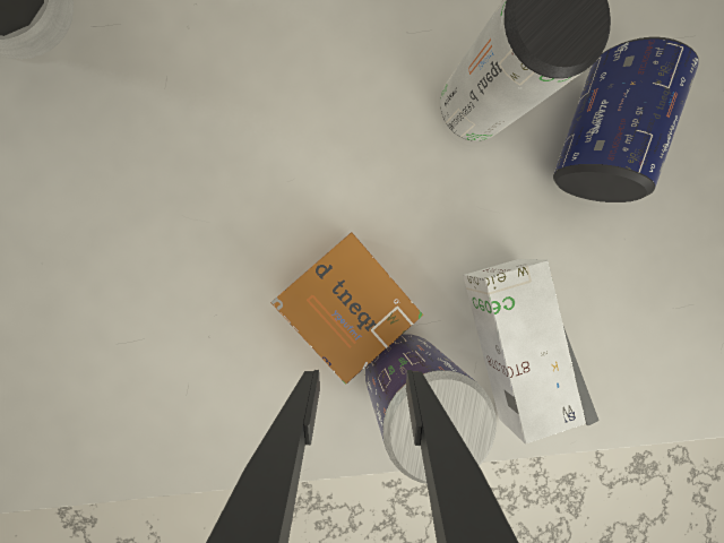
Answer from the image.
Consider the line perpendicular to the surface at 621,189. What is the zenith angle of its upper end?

Around 90°.

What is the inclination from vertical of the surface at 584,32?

Around 90°.

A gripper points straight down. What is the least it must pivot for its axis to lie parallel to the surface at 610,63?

Around 19°.

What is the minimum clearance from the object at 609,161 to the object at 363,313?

Around 6.6 inches.

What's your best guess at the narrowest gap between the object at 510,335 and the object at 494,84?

Around 4.5 inches.

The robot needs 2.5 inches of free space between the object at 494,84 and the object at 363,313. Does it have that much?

Yes.

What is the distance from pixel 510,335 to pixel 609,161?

Around 6.0 inches.

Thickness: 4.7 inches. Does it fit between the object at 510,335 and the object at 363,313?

No.

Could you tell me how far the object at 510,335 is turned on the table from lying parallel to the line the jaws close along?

Around 74°.

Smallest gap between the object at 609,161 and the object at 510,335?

Around 2.9 inches.

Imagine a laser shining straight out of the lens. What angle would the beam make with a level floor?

Around 84°.

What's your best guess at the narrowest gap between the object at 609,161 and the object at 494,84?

Around 1.8 inches.

